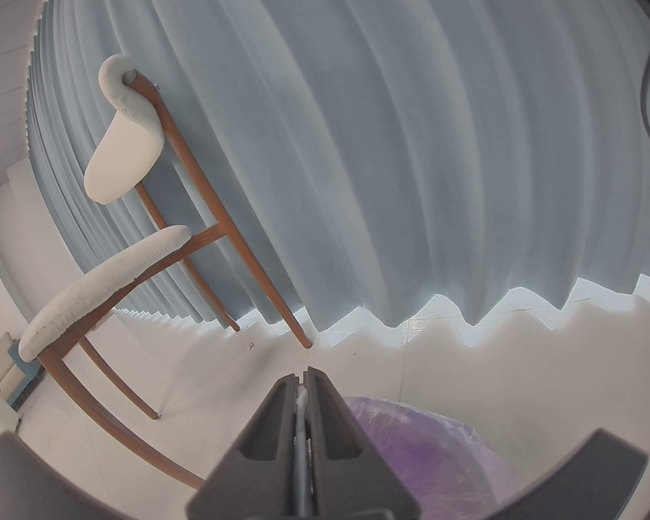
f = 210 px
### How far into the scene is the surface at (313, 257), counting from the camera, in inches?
19.2 in

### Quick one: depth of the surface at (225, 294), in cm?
69.3 cm

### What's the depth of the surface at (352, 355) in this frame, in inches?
18.7 in

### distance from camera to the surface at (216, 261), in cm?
63.4 cm

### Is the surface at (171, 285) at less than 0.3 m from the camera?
no

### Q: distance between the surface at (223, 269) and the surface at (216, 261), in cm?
3.4 cm

